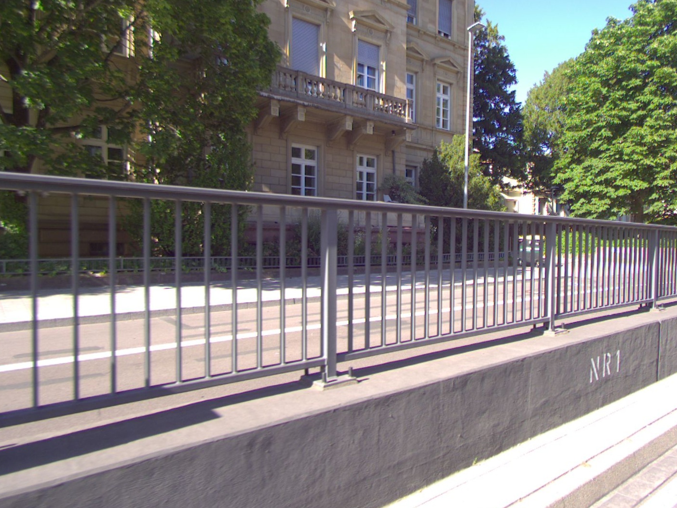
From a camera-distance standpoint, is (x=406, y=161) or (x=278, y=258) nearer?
(x=278, y=258)

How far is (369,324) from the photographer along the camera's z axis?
739 cm

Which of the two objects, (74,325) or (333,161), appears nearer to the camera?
(74,325)

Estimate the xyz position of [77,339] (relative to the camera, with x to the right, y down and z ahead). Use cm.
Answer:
(-330, 105, 637)

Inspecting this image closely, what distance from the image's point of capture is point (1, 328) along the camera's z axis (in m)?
6.98

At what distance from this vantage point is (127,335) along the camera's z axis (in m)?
6.70

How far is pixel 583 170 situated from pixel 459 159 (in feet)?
32.8

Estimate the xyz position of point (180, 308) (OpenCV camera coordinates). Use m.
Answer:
(-2.68, 0.90, 8.39)

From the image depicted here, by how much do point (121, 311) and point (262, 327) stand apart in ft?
7.94

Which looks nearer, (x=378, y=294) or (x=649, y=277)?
(x=649, y=277)

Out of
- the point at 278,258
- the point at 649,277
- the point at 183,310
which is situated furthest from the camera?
the point at 278,258

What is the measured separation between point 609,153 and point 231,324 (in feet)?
97.6

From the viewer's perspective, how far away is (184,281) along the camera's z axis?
223cm

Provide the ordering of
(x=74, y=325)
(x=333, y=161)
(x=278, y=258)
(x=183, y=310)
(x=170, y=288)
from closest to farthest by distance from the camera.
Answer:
1. (x=74, y=325)
2. (x=183, y=310)
3. (x=170, y=288)
4. (x=278, y=258)
5. (x=333, y=161)

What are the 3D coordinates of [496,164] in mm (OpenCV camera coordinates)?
(9621, -5216, 28403)

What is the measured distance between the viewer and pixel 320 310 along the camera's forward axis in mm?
8787

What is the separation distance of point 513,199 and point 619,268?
140 ft

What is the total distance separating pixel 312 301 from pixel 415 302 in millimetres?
2114

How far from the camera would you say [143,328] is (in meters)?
7.21

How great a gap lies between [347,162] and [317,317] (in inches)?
441

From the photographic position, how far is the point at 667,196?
2242cm

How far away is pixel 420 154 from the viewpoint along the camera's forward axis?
22.1 metres

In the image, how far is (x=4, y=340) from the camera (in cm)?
640
